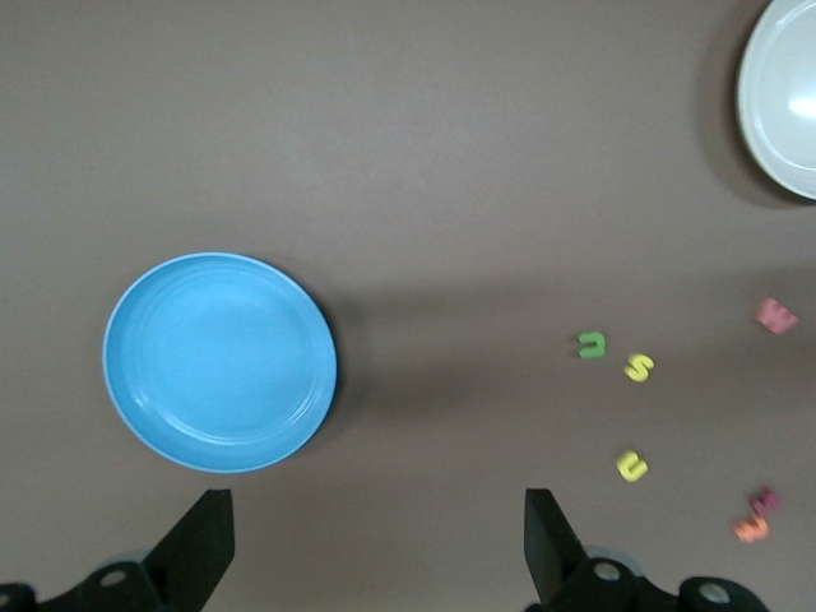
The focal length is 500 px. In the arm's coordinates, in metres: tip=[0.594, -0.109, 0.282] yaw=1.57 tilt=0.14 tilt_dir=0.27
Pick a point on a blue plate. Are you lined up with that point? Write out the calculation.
Blue plate: at (219, 357)
Going straight down, the gripper lands at: (387, 310)
Error right in the image ≈ -0.151 m
Error up in the image ≈ -0.035 m
Image right, in the arm's axes = (cos(yaw), sin(yaw)) = (cos(1.57), sin(1.57)) = (0.001, 1.000)
Image up, in the arm's axes = (-sin(yaw), cos(yaw)) = (-1.000, 0.001)
Move = error right × image right + error up × image up = -0.151 × (0.001, 1.000) + (-0.035) × (-1.000, 0.001) = (0.035, -0.151) m
Target = tip + move = (0.594, -0.109) + (0.035, -0.151) = (0.629, -0.260) m
Length of the move = √(0.035² + (-0.151)²) = 0.155 m
Lined up (within 0.02 m)? 0.155 ≥ 0.02, so no
